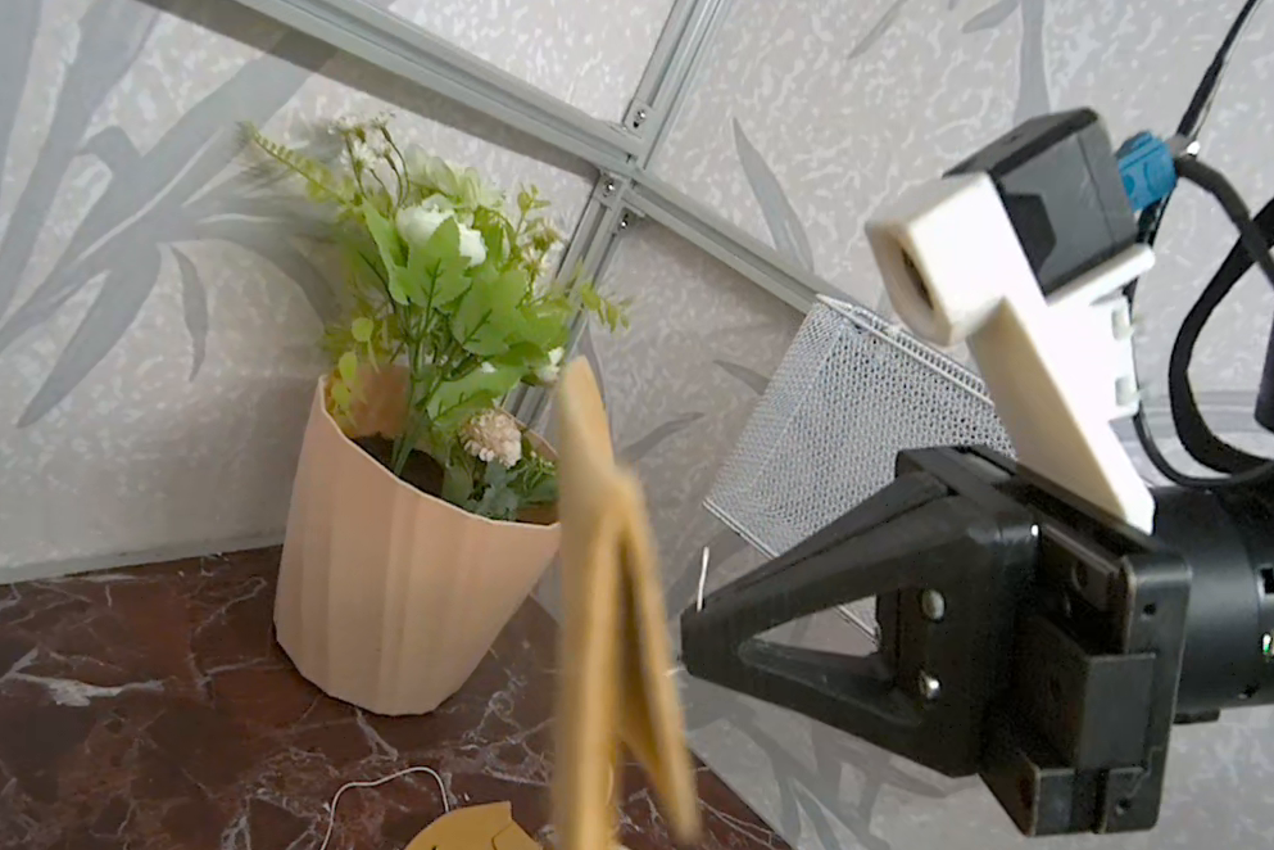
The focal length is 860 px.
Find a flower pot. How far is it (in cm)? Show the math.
Location: (400, 575)
Opposite edges: (288, 515), (492, 641)
Size in the image = sqrt((492 - 288)^2 + (641 - 515)^2) = 240 px
Physical size ≈ 16.1 cm
Distance from the camera = focal length * physical size / size in the image = 860 * 16.1 / 240 = 57.7 cm
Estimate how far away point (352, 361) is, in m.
0.59
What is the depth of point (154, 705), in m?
0.55
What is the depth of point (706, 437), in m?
0.83
